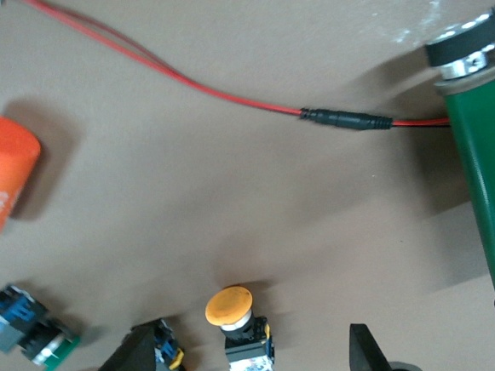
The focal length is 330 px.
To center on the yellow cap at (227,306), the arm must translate left.
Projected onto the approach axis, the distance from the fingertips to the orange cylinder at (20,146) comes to 5.3 centimeters.
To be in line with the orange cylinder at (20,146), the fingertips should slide 15.3 centimeters left.
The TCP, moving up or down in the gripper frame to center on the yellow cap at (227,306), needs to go 2.3 centimeters down.
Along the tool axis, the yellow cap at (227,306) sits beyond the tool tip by 9.1 centimeters.
